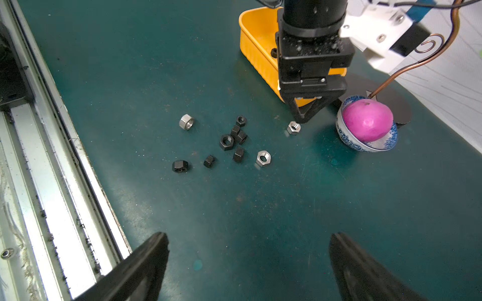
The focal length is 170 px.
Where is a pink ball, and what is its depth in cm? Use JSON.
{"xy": [367, 115], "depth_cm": 30.0}
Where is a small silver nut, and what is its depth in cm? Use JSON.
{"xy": [186, 121], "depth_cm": 29.2}
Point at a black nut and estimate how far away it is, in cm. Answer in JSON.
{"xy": [179, 165], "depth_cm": 26.0}
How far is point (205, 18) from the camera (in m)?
0.461
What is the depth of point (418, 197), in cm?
34.3
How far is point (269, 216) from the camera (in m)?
0.269
